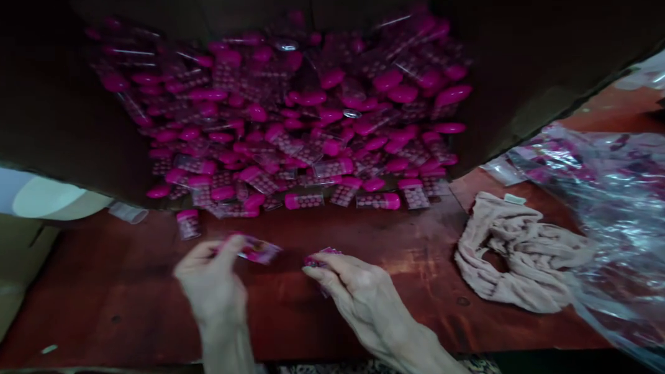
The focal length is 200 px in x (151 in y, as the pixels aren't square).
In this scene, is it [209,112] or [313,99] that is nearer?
[209,112]

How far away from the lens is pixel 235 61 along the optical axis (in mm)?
268

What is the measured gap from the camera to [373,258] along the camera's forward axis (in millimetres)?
306

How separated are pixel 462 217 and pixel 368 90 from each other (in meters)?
0.307

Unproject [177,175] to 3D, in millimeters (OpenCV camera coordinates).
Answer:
(-281, -28, 314)

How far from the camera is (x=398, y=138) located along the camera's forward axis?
0.329m

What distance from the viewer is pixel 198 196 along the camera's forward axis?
1.022 ft

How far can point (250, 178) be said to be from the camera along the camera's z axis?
314 mm

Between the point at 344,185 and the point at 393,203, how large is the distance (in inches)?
3.49

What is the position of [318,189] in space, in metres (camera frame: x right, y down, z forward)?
(-0.027, 0.007, 0.351)

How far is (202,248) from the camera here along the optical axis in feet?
0.643

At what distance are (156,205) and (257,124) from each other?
0.890 ft

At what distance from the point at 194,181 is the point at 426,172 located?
40.7 centimetres

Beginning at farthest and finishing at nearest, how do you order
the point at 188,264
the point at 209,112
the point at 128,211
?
1. the point at 128,211
2. the point at 209,112
3. the point at 188,264

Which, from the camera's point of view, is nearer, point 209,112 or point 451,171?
point 209,112

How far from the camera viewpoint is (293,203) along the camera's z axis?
13.22 inches

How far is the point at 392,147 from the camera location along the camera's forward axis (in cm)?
33.2

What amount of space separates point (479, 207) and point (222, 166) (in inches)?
17.74

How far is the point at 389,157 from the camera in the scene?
37.4cm

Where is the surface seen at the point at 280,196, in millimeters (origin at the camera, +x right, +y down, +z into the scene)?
(-95, 23, 343)

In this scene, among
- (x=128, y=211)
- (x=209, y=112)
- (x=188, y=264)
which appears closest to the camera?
(x=188, y=264)

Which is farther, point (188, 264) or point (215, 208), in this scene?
point (215, 208)

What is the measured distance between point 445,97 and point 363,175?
179 mm
